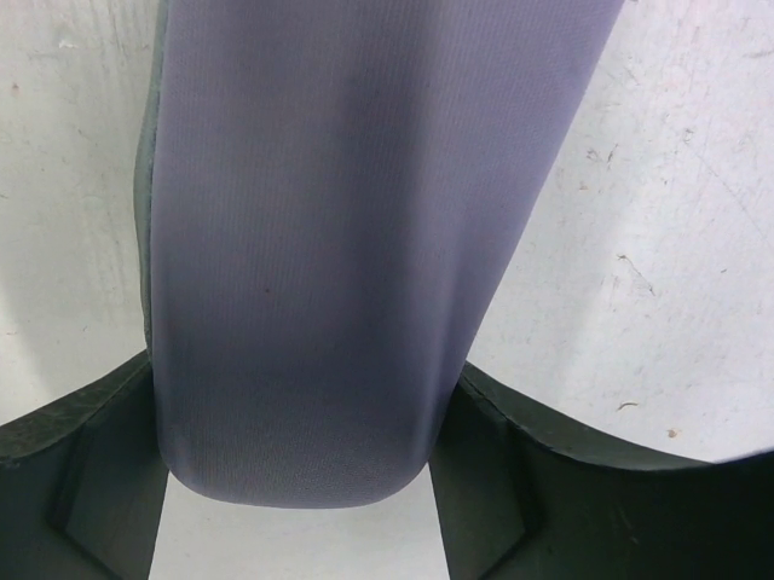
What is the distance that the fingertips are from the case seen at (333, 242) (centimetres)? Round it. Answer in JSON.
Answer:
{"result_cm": 6}
